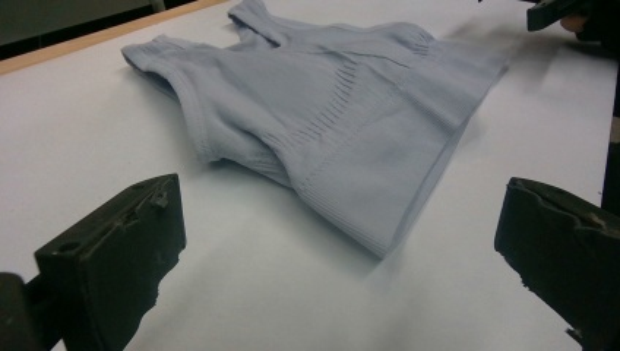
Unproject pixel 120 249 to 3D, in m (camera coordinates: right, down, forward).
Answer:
(-0.039, 0.015, 0.065)

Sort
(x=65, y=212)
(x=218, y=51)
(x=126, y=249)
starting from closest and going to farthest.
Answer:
(x=126, y=249), (x=65, y=212), (x=218, y=51)

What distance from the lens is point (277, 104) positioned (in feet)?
0.75

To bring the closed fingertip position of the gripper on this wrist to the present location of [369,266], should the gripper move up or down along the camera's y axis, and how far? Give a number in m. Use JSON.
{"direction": "down", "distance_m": 0.042}

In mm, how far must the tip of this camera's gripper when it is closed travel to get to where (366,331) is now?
76

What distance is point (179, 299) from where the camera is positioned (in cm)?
15.9

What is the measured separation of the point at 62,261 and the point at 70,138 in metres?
0.25

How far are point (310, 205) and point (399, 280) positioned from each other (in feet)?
0.20

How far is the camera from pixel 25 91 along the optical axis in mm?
303

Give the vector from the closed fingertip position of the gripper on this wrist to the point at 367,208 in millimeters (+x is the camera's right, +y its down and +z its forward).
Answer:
(23, 11, 64)

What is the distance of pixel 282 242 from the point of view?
0.602 feet

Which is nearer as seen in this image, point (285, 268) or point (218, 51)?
point (285, 268)

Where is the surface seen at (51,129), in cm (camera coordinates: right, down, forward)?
(-21.4, -3.8, 26.1)

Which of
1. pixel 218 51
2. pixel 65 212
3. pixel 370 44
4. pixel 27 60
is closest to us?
pixel 65 212

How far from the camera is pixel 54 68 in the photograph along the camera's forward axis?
1.103ft

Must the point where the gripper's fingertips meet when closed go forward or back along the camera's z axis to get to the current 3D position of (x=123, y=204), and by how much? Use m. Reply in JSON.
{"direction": "back", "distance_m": 0.041}

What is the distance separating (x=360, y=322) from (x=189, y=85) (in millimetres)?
196

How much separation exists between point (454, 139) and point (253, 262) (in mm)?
179

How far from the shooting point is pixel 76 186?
215 millimetres

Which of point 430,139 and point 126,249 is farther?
point 430,139

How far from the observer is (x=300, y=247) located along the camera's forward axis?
181 mm

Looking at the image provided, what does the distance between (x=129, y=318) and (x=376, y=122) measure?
0.632 ft

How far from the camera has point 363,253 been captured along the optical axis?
17.8cm

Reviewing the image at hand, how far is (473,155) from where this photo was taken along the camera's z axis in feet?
0.78

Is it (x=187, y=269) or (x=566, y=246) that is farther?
(x=187, y=269)

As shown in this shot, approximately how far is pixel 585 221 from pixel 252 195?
172 millimetres

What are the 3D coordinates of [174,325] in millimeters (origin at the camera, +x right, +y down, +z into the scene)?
(-64, 71, 150)
